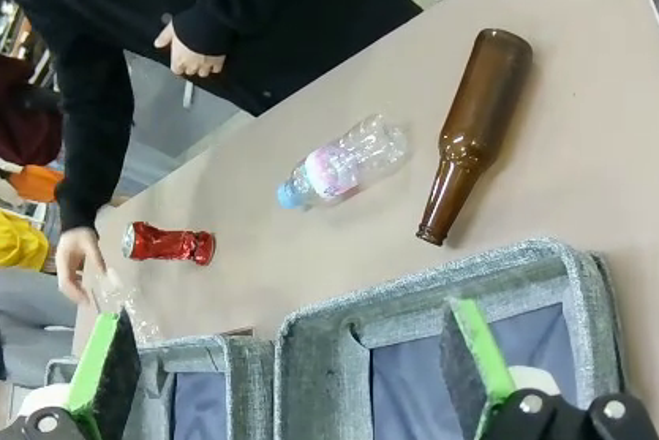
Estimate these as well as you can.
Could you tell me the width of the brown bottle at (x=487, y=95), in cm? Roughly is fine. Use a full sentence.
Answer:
To fit around the brown bottle at (x=487, y=95), the fingers should spread 5 cm.
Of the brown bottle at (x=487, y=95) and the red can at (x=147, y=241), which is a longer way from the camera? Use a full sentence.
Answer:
Of the brown bottle at (x=487, y=95) and the red can at (x=147, y=241), the more distant from the viewpoint is the red can.
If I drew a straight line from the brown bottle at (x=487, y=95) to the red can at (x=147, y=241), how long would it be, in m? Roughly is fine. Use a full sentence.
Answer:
The red can at (x=147, y=241) lies at a distance from the brown bottle at (x=487, y=95) of about 0.49 m.
